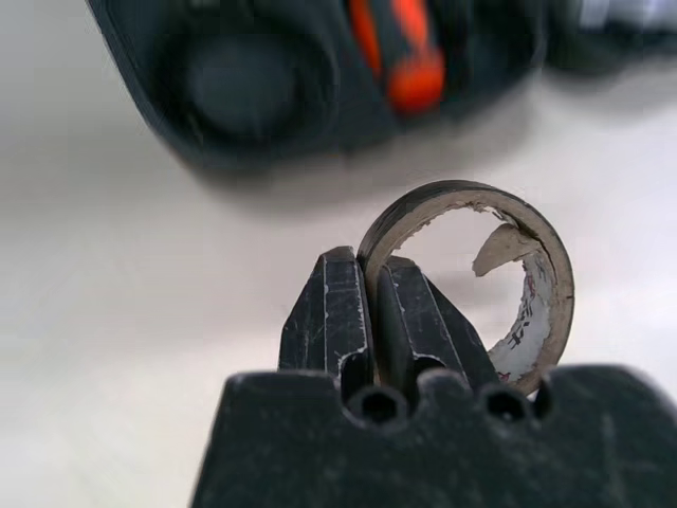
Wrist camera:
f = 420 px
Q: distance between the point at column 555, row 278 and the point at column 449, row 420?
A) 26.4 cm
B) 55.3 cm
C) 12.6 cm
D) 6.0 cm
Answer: D
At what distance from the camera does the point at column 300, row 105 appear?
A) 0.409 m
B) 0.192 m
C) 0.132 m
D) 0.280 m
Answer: C
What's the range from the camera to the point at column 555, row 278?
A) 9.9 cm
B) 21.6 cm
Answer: A
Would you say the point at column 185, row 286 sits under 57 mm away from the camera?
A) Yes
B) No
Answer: B
